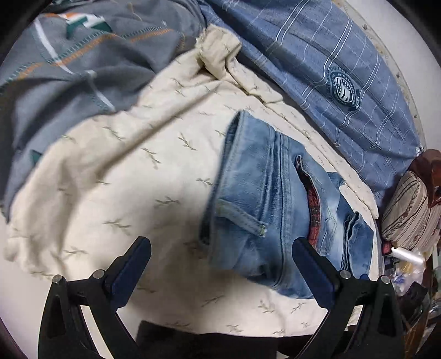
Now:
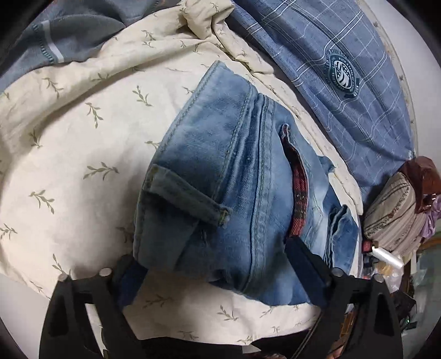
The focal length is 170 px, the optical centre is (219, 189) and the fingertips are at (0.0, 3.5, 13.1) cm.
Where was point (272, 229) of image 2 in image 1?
[296, 236]
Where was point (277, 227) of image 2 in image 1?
[299, 234]
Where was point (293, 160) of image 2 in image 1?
[307, 183]
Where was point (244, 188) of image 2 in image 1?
[274, 209]
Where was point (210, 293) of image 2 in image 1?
[252, 289]
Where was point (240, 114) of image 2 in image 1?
[265, 155]
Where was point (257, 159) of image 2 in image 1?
[281, 187]
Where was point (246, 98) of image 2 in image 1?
[268, 140]
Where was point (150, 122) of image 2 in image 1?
[197, 163]
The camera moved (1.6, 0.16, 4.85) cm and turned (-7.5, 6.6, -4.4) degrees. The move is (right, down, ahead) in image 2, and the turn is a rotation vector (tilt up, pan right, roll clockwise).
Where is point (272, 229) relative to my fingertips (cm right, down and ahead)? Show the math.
Match in image 1: (296, 236)
Lens distortion: too large to triangulate
Depth ≈ 11.4 cm
Right of the camera ≈ 3.8 cm
Down from the camera ≈ 2.8 cm
Offset = (right, down, depth) − fingertips = (3.8, 2.8, 11.4) − (0.0, 3.5, 13.1) = (3.8, -0.7, -1.7) cm
Between the fingers? maybe
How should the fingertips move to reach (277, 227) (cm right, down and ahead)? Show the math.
Match in image 1: (299, 234)
Lens distortion: too large to triangulate
Depth ≈ 11.8 cm
Right of the camera ≈ 4.3 cm
Down from the camera ≈ 2.8 cm
Offset = (right, down, depth) − fingertips = (4.3, 2.8, 11.8) − (0.0, 3.5, 13.1) = (4.3, -0.7, -1.3) cm
Between the fingers? maybe
